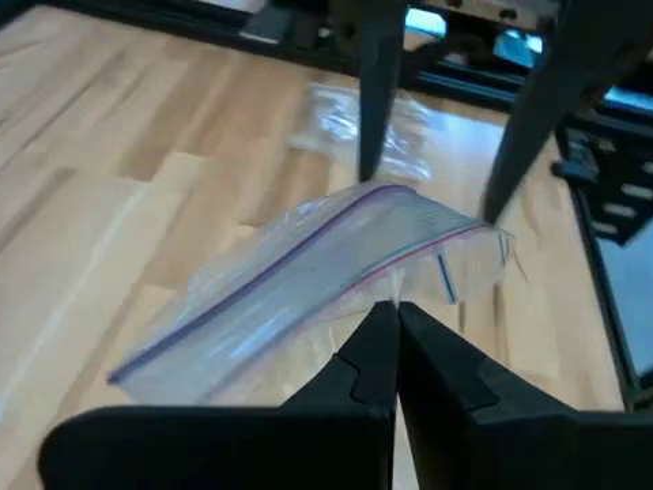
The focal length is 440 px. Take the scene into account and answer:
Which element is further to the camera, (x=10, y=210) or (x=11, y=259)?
(x=10, y=210)

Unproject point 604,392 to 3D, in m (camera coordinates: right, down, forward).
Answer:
(0.231, 0.123, 0.353)

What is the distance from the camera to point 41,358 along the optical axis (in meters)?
0.316

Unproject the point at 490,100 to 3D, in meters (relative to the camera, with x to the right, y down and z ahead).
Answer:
(0.228, -0.201, 0.603)

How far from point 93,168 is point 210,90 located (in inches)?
7.08

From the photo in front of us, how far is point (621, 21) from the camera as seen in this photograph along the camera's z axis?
5.05 inches

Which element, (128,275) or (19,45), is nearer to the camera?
(128,275)

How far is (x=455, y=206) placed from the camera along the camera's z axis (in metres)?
0.476

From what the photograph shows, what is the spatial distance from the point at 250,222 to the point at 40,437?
0.748 ft

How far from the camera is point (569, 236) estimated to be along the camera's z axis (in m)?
0.467

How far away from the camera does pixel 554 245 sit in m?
0.455

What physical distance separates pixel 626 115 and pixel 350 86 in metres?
0.397

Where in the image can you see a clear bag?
[313, 272]

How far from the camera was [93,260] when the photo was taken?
372mm

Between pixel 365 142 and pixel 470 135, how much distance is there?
458mm

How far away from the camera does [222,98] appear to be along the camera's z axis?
1.775ft

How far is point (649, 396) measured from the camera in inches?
13.02

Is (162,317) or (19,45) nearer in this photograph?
(162,317)
